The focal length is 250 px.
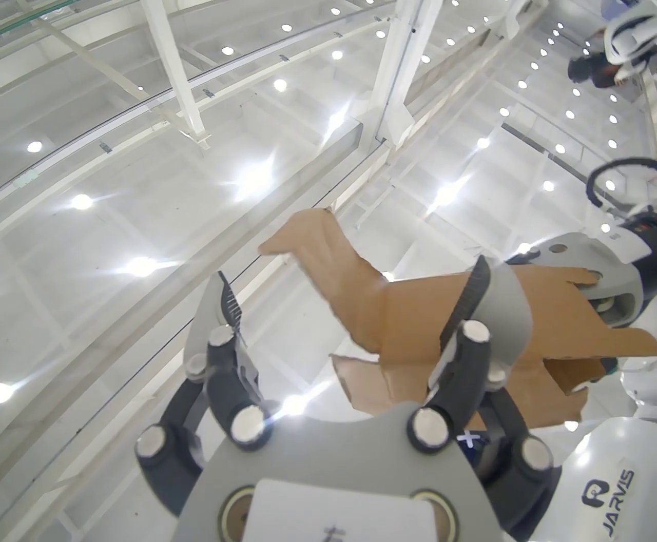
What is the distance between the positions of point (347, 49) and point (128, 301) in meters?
6.270

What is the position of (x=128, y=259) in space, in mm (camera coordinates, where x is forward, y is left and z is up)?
(3614, 3301, -31)

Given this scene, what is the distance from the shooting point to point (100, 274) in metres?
3.441

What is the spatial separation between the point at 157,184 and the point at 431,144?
505.8 cm

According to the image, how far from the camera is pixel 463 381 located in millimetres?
68

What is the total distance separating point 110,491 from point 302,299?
13.408 ft

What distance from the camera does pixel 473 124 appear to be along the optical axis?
5.071 meters

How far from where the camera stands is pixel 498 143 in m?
4.935

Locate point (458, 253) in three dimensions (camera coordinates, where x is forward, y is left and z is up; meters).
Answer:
(4.212, -2.052, 0.075)

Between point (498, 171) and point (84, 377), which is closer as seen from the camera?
point (84, 377)

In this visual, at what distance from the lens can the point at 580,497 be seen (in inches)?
9.66

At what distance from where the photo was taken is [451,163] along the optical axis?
4.801 meters

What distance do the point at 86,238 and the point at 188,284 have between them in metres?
1.652

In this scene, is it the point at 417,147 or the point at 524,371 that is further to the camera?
the point at 417,147

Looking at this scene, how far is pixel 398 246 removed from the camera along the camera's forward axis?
14.135 feet

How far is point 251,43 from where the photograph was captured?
4430 millimetres

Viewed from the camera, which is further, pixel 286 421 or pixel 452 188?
pixel 452 188
